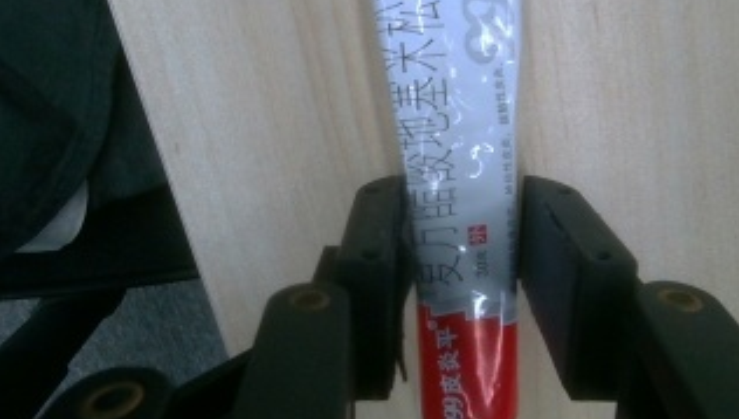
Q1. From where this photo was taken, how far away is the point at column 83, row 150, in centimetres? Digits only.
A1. 21.5

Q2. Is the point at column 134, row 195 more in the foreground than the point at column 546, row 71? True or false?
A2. false

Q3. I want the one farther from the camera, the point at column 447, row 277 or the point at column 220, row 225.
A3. point at column 220, row 225

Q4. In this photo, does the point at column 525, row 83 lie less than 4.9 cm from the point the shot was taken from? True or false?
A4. false

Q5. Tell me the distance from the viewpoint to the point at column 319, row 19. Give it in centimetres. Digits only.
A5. 9.9

